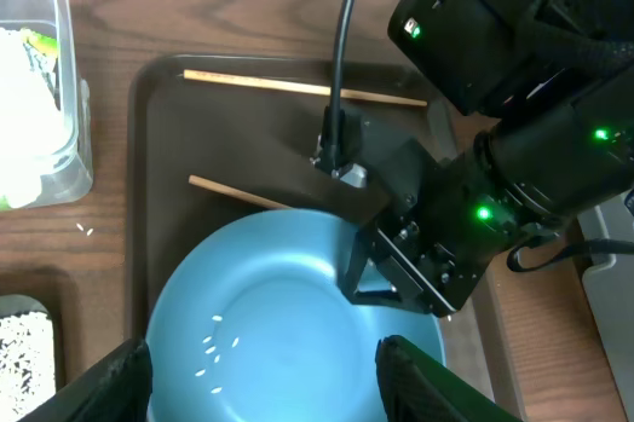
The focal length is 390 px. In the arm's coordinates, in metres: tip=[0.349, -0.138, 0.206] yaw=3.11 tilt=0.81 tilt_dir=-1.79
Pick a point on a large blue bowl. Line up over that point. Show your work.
Large blue bowl: at (260, 339)
Where the gripper would land: (207, 355)
Error right in the image: about 0.040 m
Error up in the image: about 0.012 m
Image right, in the arm's axes = (cos(yaw), sin(yaw)) = (cos(3.11), sin(3.11)) = (-1.000, 0.032)
Image up, in the arm's axes = (-sin(yaw), cos(yaw)) = (-0.032, -1.000)
Move = error right * image right + error up * image up = 0.040 * (-1.000, 0.032) + 0.012 * (-0.032, -1.000) = (-0.040, -0.011) m
New position = tip + move = (0.349, -0.138) + (-0.040, -0.011) = (0.309, -0.149) m
Distance to move = sqrt((-0.040)^2 + (-0.011)^2) = 0.041 m
Lined up before moving (within 0.02 m)? 0.041 >= 0.02, so no
